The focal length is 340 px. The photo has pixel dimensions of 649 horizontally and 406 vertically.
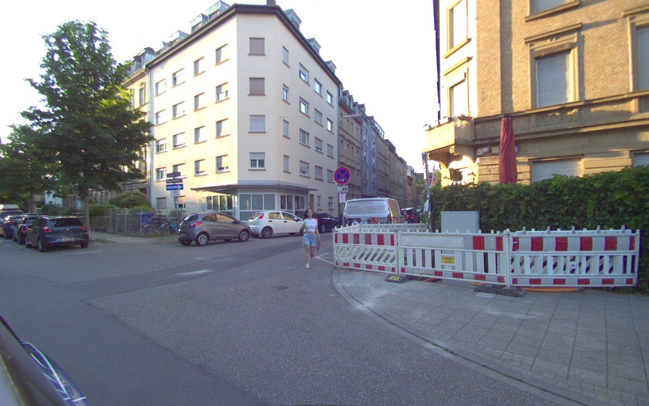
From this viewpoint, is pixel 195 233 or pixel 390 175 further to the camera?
pixel 390 175

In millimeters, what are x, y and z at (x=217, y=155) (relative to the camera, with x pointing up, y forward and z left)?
(3587, 27081, 8215)

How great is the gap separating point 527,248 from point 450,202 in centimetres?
210

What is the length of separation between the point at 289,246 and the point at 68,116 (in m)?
11.3

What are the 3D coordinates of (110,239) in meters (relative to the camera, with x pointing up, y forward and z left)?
(-2.15, 19.91, 12.37)

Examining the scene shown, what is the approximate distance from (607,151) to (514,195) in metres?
7.32

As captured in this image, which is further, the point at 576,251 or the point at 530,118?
the point at 530,118

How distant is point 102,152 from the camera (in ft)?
56.1

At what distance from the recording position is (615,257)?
578 centimetres

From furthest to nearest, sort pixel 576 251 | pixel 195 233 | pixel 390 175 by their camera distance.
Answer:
pixel 390 175 > pixel 195 233 > pixel 576 251

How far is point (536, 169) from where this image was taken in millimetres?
12992

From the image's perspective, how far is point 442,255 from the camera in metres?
6.79

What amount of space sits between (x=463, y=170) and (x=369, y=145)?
43.9 m

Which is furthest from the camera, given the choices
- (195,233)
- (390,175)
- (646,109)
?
(390,175)

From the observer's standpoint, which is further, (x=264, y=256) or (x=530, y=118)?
(x=530, y=118)

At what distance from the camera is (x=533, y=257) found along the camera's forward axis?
5953mm

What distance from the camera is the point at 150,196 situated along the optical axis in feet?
115

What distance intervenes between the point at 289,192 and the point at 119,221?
12.1 metres

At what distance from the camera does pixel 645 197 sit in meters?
5.78

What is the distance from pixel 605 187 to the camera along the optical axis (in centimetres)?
616

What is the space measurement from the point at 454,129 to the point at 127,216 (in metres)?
21.3

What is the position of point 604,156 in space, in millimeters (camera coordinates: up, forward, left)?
(1494, 11539, -9751)

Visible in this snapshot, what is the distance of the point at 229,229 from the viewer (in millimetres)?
16005
